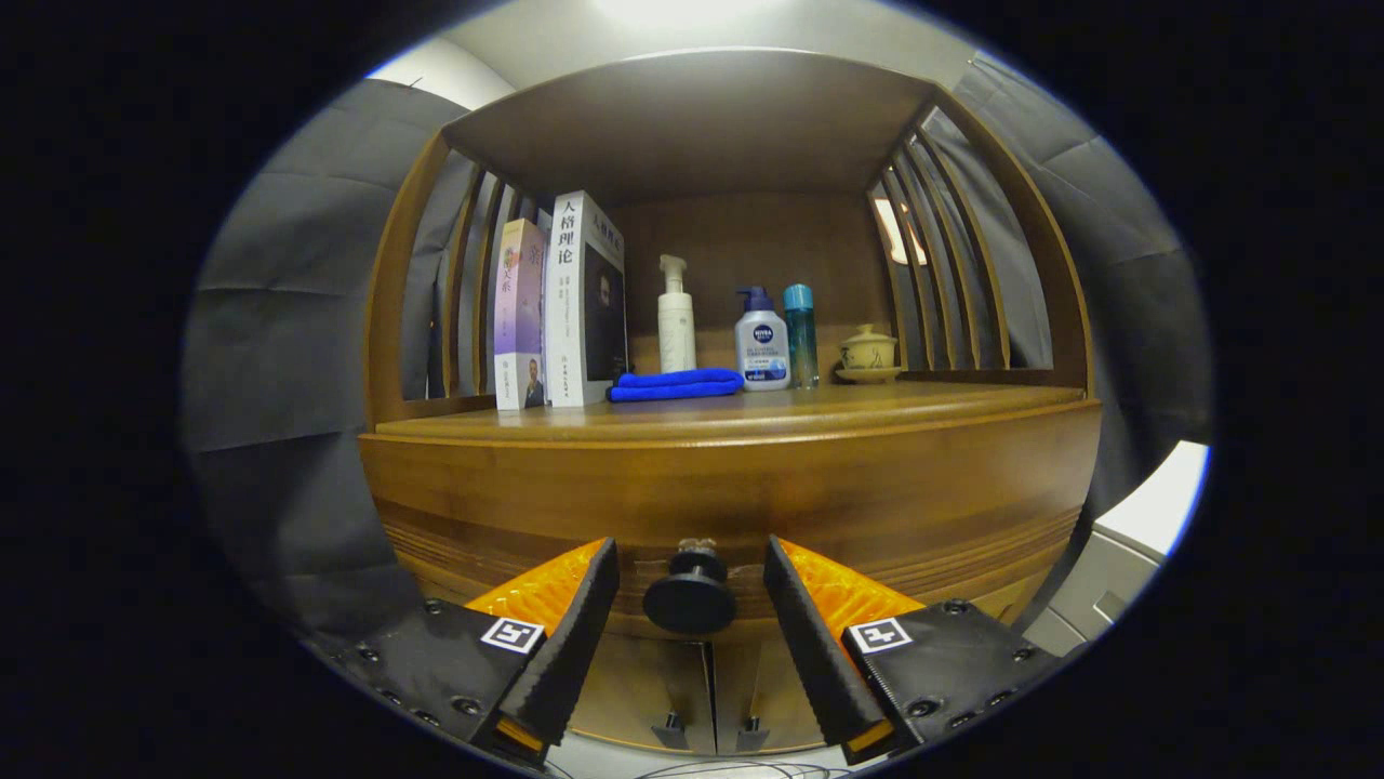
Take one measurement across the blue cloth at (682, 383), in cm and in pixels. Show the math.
True span ≈ 13.6 cm
Edges: (608, 388), (743, 380)
Span in the image = √((743 − 608)² + (388 − 380)²) = 135 px
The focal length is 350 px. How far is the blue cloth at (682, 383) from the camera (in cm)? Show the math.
Distance = focal length × true span / span in the image = 350 × 13.6 / 135 = 35.3 cm
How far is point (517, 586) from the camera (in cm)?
9.4
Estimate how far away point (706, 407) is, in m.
0.248
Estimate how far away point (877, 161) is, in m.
0.348
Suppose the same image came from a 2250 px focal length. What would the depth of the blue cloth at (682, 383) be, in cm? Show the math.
Distance = focal length × true span / span in the image = 2250 × 13.6 / 135 = 226.7 cm
